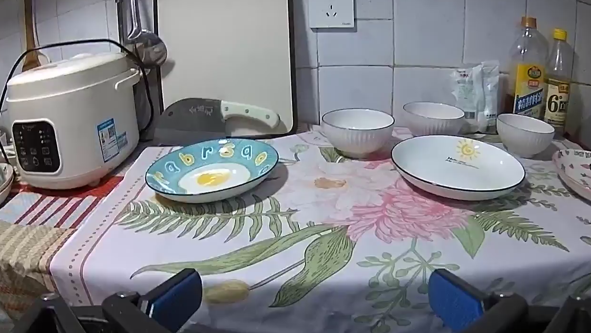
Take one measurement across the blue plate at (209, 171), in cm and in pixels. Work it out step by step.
Physical span ≈ 19.7 cm
Edges: (146, 183), (278, 157)
Apparent span = √((278 - 146)² + (183 - 157)²) = 135 px
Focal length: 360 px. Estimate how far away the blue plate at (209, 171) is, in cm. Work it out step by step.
Depth = focal length × physical span / apparent span = 360 × 19.7 / 135 = 52.5 cm
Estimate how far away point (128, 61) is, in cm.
58.3
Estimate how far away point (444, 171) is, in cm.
51.8
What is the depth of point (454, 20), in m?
0.614
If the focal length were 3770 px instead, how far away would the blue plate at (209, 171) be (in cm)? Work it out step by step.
Depth = focal length × physical span / apparent span = 3770 × 19.7 / 135 = 550.1 cm
